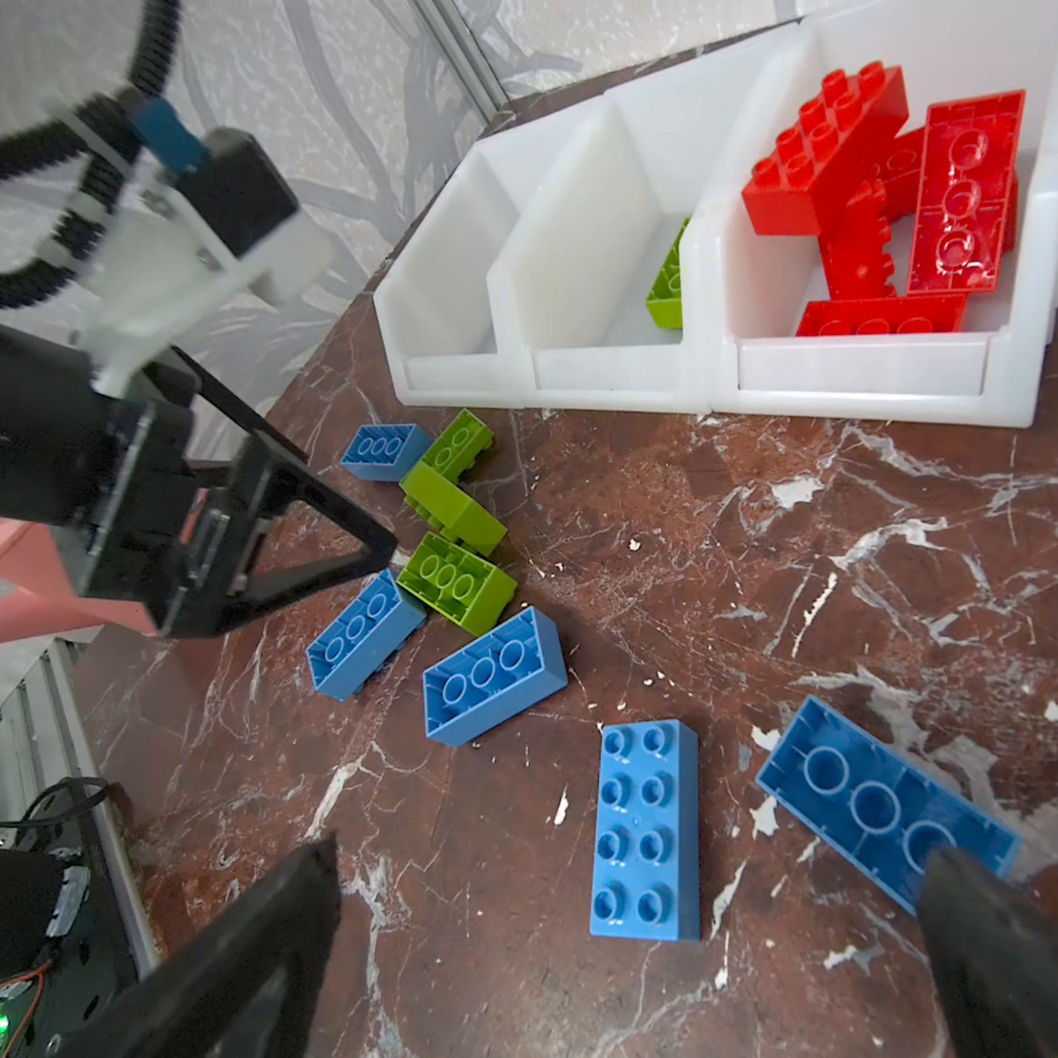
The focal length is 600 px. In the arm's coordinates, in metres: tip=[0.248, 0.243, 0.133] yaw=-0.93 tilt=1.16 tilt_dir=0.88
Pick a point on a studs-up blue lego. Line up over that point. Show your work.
Studs-up blue lego: pixel (647, 830)
Where the gripper would land: (806, 929)
Error right in the image: about -0.042 m
Error up in the image: about 0.026 m
Image right, in the arm's axes = (cos(yaw), sin(yaw)) = (cos(-0.93), sin(-0.93)) = (0.598, -0.802)
Image up, in the arm's axes = (-sin(yaw), cos(yaw)) = (0.802, 0.598)
Move = error right * image right + error up * image up = -0.042 * (0.598, -0.802) + 0.026 * (0.802, 0.598) = (-0.004, 0.049) m
New position = tip + move = (0.248, 0.243) + (-0.004, 0.049) = (0.244, 0.292) m
Length of the move = sqrt((-0.004)^2 + 0.049^2) = 0.049 m
Lined up already (within 0.02 m)? 0.049 >= 0.02, so no
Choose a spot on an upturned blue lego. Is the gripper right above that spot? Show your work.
Upturned blue lego: pixel (885, 812)
Where the gripper would land: (806, 929)
Error right in the image: about 0.032 m
Error up in the image: about 0.025 m
Image right, in the arm's axes = (cos(yaw), sin(yaw)) = (cos(-0.93), sin(-0.93)) = (0.598, -0.802)
Image up, in the arm's axes = (-sin(yaw), cos(yaw)) = (0.802, 0.598)
Move = error right * image right + error up * image up = 0.032 * (0.598, -0.802) + 0.025 * (0.802, 0.598) = (0.039, -0.011) m
New position = tip + move = (0.248, 0.243) + (0.039, -0.011) = (0.287, 0.232) m
Length of the move = sqrt(0.039^2 + (-0.011)^2) = 0.041 m
Lined up (within 0.02 m)? 0.041 >= 0.02, so no
